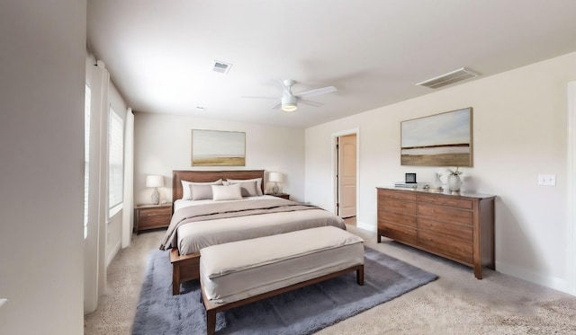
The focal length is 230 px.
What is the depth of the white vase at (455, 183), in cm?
306.0
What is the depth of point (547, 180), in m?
2.477
